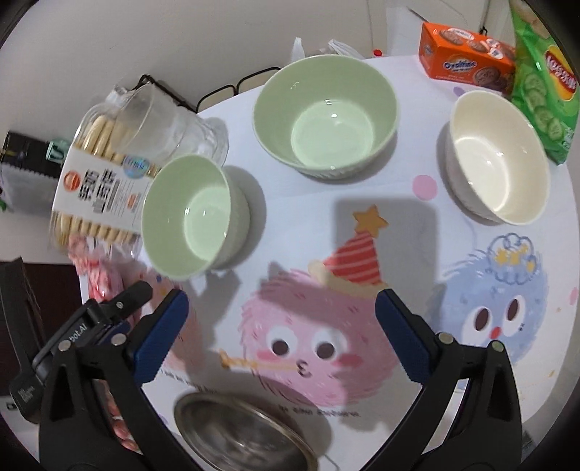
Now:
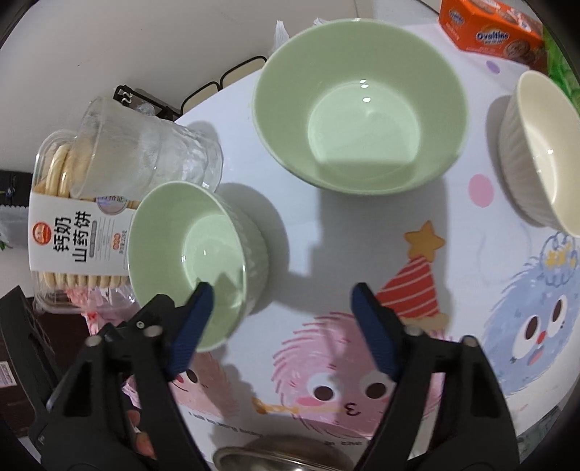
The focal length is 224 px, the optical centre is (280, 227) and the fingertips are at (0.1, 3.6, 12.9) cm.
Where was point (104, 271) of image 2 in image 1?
[115, 225]
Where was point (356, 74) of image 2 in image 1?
[333, 95]
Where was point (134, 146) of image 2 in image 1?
[167, 125]
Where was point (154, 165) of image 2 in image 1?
[178, 142]
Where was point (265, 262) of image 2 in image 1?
[246, 225]
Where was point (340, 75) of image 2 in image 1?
[321, 94]
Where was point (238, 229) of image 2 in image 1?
[232, 198]
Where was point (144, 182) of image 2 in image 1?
[168, 153]
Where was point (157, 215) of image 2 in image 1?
[172, 180]
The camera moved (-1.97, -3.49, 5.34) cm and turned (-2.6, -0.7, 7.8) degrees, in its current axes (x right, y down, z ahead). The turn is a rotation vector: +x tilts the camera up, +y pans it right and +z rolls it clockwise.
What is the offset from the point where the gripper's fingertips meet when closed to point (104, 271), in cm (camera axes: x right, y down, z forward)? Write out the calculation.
In image 1: (115, 225)
Lens distortion: too large to triangulate
Depth by eye ≈ 19.1 cm
Right of the camera ≈ -19.9 cm
Down from the camera ≈ 5.0 cm
From the fingertips = (right, down, depth) - fingertips = (-19.9, 5.0, 19.1) - (0.1, 3.6, 12.9) = (-20.0, 1.4, 6.2) cm
Is that point where the fingertips would close? no
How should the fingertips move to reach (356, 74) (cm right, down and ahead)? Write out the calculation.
In image 1: (333, 95)
Lens distortion: too large to triangulate
Depth by eye ≈ 13.0 cm
Right of the camera ≈ 5.6 cm
Down from the camera ≈ -11.3 cm
From the fingertips = (right, down, depth) - fingertips = (5.6, -11.3, 13.0) - (0.1, 3.6, 12.9) = (5.5, -14.9, 0.1) cm
Is that point where the fingertips would close? no
